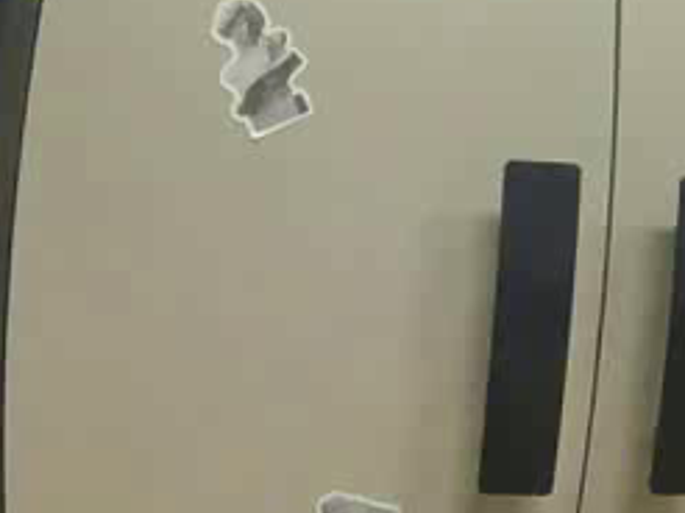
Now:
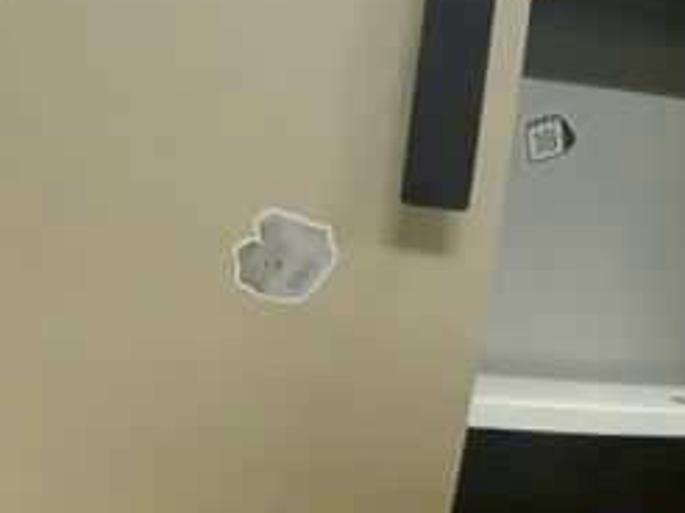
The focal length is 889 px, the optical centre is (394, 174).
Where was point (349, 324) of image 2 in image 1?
out of view
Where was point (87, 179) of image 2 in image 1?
[139, 452]
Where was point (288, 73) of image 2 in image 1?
[355, 335]
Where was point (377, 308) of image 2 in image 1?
out of view
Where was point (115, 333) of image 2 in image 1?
out of view
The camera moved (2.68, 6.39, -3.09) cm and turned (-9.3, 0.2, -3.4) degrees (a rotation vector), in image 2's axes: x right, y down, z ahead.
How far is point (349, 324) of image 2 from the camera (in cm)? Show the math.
In image 1: out of view, so can't triangulate
Depth ≈ 39.7 cm
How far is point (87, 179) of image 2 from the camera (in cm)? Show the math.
In image 1: (139, 452)
Lens distortion: too large to triangulate
Depth ≈ 38.5 cm
